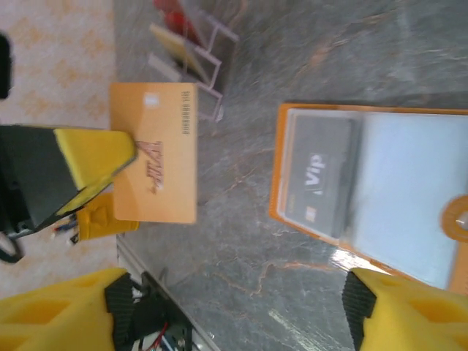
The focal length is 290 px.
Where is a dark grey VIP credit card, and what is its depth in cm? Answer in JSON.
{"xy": [322, 138], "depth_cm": 21.2}
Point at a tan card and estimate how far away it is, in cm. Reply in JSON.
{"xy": [155, 190], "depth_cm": 17.8}
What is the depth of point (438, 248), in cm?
15.8
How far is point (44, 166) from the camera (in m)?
0.154
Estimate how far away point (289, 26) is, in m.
0.238
